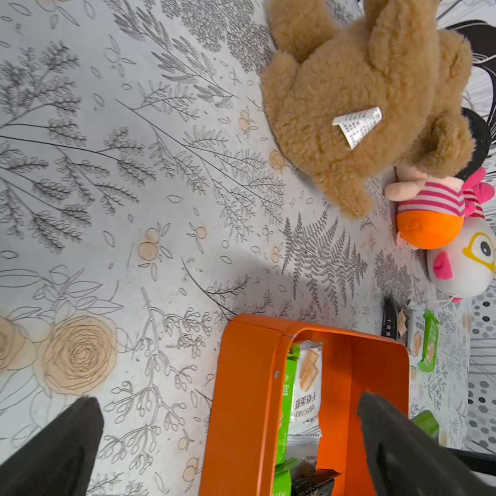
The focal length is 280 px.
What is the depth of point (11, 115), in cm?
13.9
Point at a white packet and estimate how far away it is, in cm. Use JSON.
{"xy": [306, 400], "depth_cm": 23.6}
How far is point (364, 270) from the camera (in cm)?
34.4
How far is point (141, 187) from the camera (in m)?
0.178
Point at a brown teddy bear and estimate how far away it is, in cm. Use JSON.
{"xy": [336, 71], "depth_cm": 19.8}
